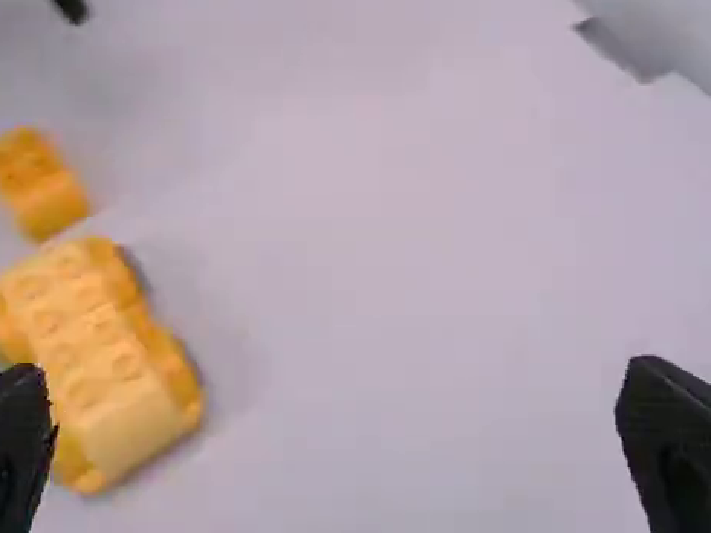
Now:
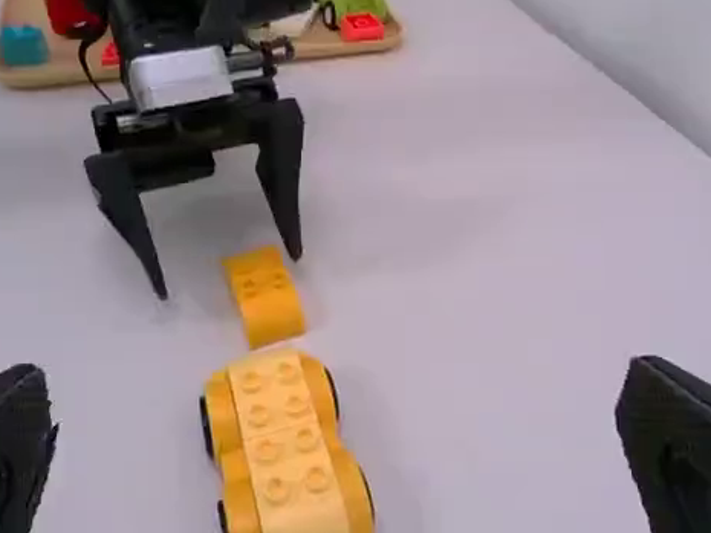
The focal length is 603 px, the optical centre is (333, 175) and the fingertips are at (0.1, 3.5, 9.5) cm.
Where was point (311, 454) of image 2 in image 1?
[114, 344]
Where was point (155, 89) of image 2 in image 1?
out of view
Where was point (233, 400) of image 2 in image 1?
[11, 315]
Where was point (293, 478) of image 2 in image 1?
[97, 374]
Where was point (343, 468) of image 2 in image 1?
[155, 346]
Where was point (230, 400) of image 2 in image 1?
[8, 317]
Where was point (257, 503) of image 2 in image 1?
[63, 410]
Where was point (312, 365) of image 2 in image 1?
[101, 249]
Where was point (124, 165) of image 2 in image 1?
out of view
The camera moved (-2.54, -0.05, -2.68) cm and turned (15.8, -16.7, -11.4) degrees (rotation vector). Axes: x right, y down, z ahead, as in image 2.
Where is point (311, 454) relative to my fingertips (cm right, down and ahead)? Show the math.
Same point in image 1: (114, 344)
Lens distortion: small
With the camera's turn undone = (114, 344) rotated by (-15.8, 16.7, 11.4) degrees = (239, 490)
Disparity in x = 239 - 311 = -72 px
Pixels from centre = 239 - 333 = -94 px
Depth = (focal length * move right - pixels from centre * move ahead) / disparity = (603 * (-2.54) - (-94) * (-2.68)) / (-72) = (-1531.62 - 251.92) / (-72) = -1783.54 / (-72) = 24.8 cm
Right of the camera ≈ -0.9 cm
Down from the camera ≈ 11.6 cm
Offset = (right, down, depth) - fingertips = (-0.9, 11.6, 24.8) - (0.1, 3.5, 9.5) = (-1.0, 8.1, 15.3) cm
Between the fingers? no
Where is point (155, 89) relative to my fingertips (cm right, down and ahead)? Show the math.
Same point in image 1: out of view, so can't triangulate
Depth by eye ≈ 25.6 cm
Right of the camera = (x - centre x) * depth / focal length = (155 - 333) * 25.6 / 603 = -7.6 cm
Down from the camera = (y - centre y) * depth / focal length = (89 - 175) * 25.6 / 603 = -3.7 cm
Offset = (right, down, depth) - fingertips = (-7.6, -3.7, 25.6) - (0.1, 3.5, 9.5) = (-7.7, -7.2, 16.1) cm
Between the fingers? no
